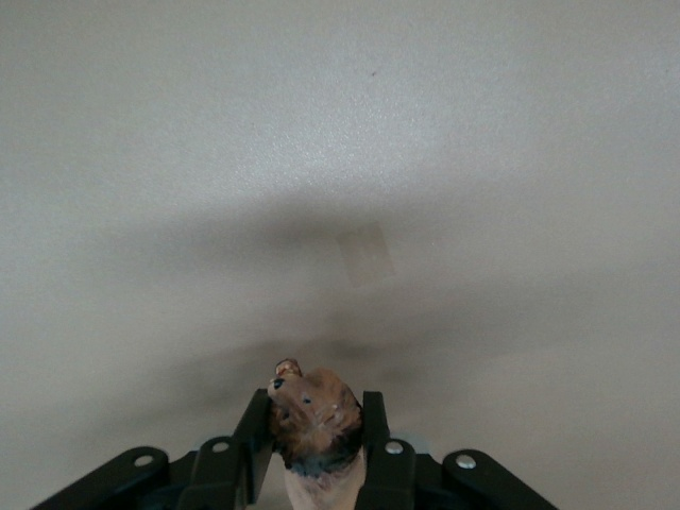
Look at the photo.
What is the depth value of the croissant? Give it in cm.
Not in the image.
Which sits closer to the camera, the orange-brown lion statue or the surface at x=70, y=102, in this frame?
orange-brown lion statue
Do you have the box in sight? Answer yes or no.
No.
